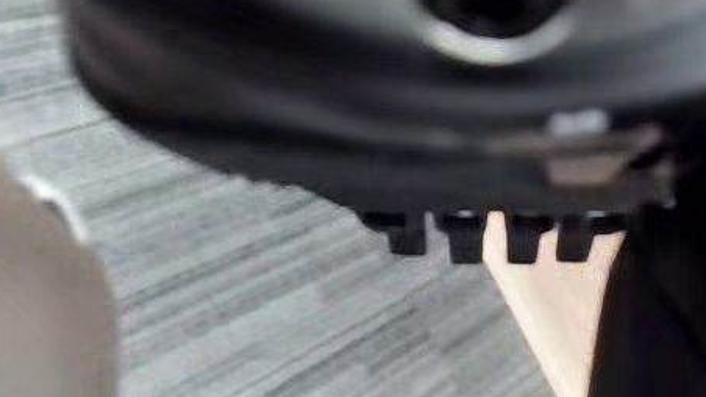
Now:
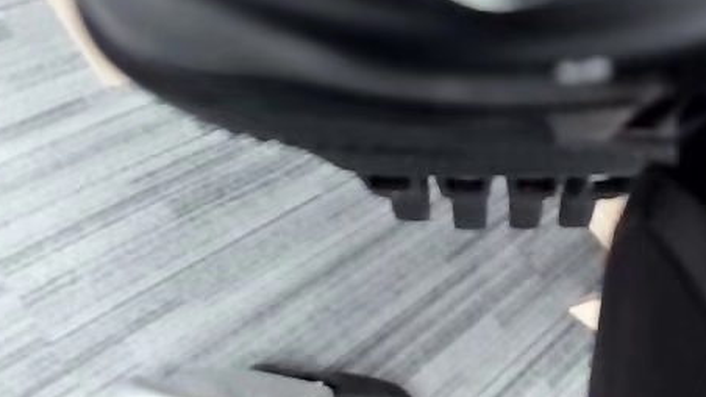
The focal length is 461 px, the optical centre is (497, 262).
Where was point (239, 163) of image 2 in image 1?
[26, 59]
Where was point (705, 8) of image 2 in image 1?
moved
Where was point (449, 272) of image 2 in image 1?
[271, 229]
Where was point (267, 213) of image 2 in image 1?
[47, 123]
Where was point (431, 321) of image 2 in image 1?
[235, 280]
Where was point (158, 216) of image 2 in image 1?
out of view
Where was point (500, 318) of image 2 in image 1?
[324, 290]
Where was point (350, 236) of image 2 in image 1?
[150, 168]
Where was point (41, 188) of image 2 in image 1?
out of view
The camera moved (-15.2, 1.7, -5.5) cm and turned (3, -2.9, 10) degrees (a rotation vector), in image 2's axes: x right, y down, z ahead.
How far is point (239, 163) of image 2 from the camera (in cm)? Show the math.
In image 1: (26, 59)
Lens distortion: too large to triangulate
Depth by eye ≈ 48.8 cm
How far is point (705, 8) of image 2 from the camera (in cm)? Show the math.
In image 1: it moved, so can't triangulate
Depth by eye ≈ 4.3 cm
